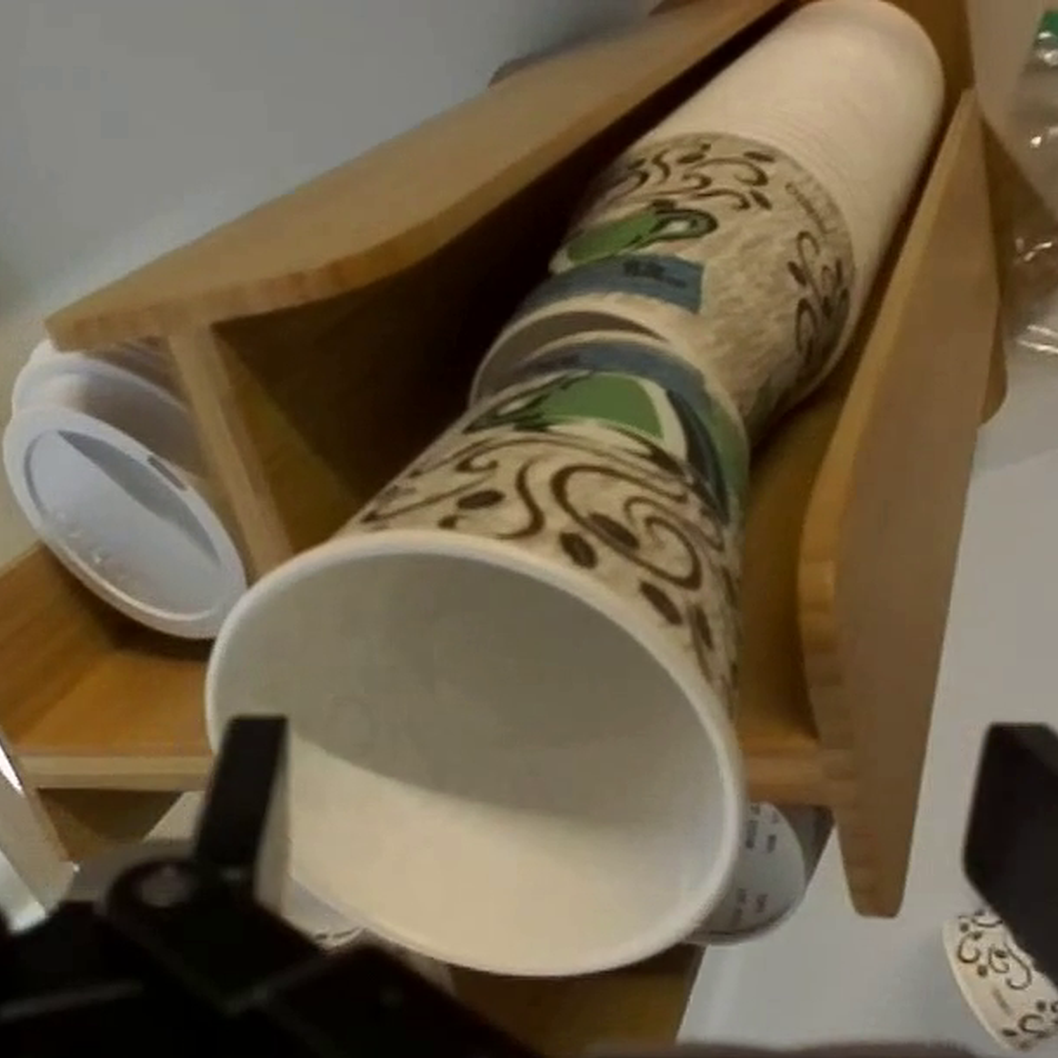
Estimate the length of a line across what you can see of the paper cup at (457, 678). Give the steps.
Actual size ~ 8.3 cm
Endpoints: (208, 689), (731, 668)
Size in the image = sqrt((731 - 208)**2 + (689 - 668)**2) = 523 px
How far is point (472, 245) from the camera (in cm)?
31.9
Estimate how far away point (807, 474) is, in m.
0.304
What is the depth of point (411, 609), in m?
0.215
